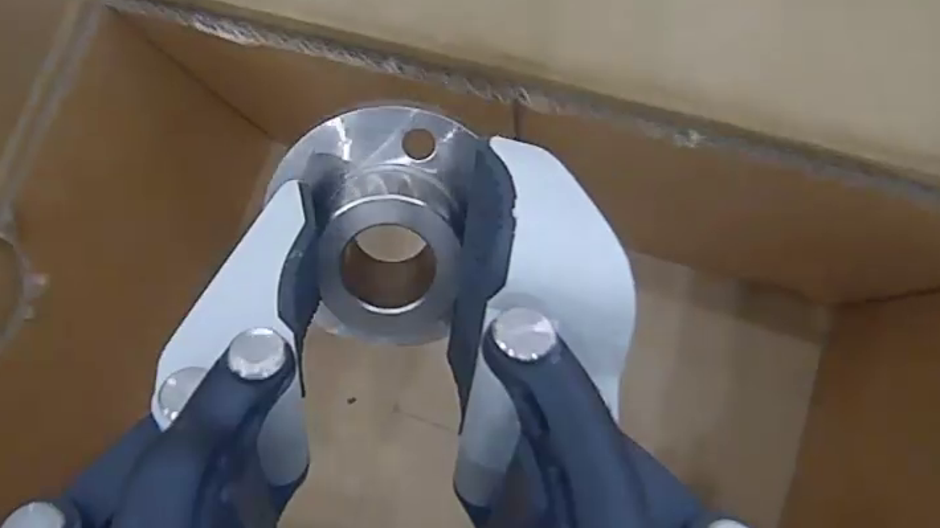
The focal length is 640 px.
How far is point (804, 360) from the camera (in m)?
0.273
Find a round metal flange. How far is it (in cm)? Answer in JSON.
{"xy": [388, 175], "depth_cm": 12.7}
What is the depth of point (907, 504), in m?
0.176
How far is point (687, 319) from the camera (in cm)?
28.8
